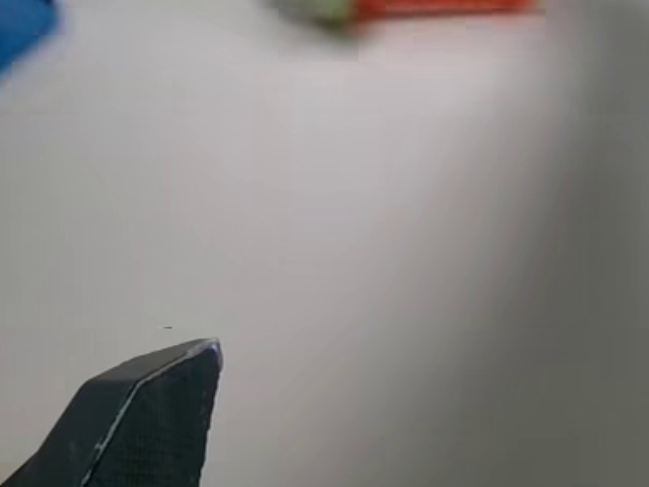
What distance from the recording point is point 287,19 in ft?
0.90

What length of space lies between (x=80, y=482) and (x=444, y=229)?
0.518 ft

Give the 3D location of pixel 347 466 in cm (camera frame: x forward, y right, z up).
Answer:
(14.8, 0.5, -5.1)

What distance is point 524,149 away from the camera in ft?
0.76

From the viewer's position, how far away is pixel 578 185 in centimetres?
22.2

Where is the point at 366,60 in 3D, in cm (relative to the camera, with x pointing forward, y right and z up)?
(26.0, 1.6, 7.0)

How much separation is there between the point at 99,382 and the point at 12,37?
0.21 meters

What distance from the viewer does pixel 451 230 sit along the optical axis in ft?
0.67

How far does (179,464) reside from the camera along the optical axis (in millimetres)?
82

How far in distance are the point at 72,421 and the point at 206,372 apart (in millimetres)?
27

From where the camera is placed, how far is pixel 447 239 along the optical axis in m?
0.20

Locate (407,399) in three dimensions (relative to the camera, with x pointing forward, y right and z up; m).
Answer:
(0.164, 0.021, -0.039)

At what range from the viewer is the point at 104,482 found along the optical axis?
0.208 feet

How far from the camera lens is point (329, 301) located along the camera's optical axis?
184 millimetres

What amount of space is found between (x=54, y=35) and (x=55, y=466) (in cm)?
22.7

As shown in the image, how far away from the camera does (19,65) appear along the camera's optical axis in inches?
9.59
